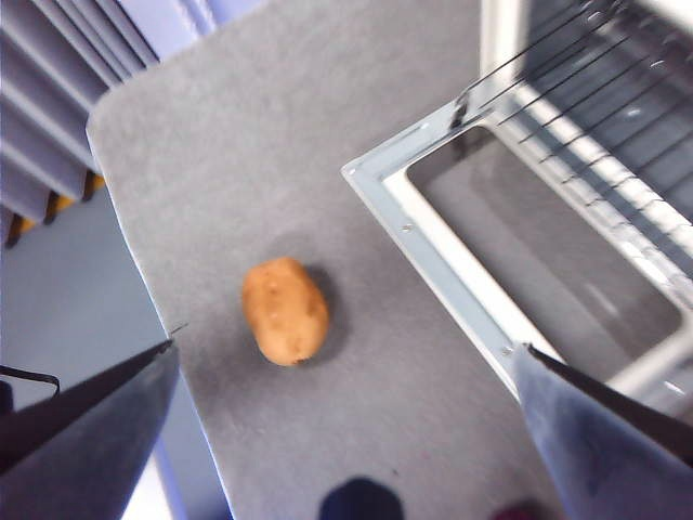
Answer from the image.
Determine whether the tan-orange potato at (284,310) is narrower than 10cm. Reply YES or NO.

YES

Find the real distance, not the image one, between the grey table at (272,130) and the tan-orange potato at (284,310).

Around 23.5cm

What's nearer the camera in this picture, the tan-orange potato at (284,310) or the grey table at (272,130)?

The tan-orange potato

